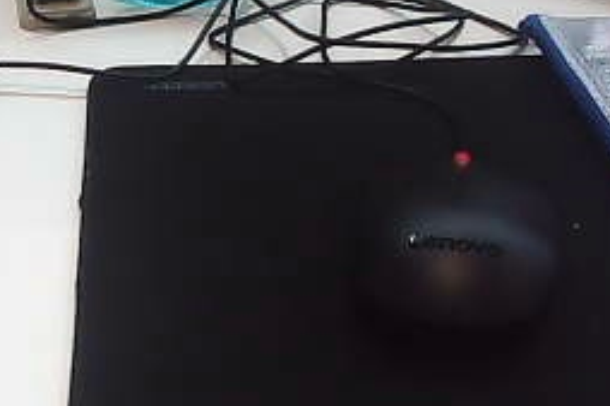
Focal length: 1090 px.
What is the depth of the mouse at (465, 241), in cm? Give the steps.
True size ≈ 5.8 cm
Edges: (359, 241), (558, 241)
Size in the image = 558 - 359 = 199 px
Distance from the camera = focal length · true size / size in the image = 1090 · 5.8 / 199 = 31.8 cm
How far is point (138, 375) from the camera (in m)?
0.317
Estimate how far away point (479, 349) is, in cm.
32.1
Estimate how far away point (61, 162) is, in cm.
42.7
